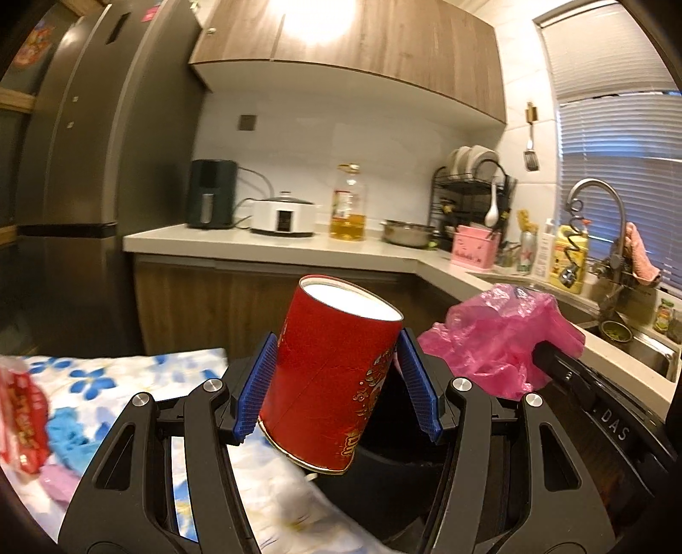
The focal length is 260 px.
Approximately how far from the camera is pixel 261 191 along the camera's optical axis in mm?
1212

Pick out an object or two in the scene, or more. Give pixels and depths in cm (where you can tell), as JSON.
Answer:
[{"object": "grey fridge", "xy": [72, 141]}, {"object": "red cylindrical can", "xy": [330, 375], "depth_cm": 10.0}, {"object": "blue-flowered cloth", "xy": [127, 383], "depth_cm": 28.2}, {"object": "red packet", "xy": [21, 421]}, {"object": "black trash bin", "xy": [396, 464], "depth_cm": 17.8}]

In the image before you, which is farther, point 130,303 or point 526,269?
point 526,269

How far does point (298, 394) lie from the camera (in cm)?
10.4

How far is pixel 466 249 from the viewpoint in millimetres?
799

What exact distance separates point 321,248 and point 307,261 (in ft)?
0.226

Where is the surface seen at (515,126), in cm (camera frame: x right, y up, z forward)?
(89.4, 72.9, 92.4)

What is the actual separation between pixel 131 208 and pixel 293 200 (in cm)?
63.3

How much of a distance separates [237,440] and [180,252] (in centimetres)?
78.9

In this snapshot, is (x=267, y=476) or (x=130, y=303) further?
(x=130, y=303)

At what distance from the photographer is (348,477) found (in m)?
0.211

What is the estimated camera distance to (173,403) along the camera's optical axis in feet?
0.219

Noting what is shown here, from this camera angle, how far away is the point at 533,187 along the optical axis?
0.875 meters

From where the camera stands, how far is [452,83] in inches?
35.33

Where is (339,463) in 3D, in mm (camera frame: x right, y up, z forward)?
(1, -99, 107)

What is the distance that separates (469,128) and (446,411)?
1.640 m

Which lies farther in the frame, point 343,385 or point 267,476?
point 267,476

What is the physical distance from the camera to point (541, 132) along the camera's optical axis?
77.1 centimetres
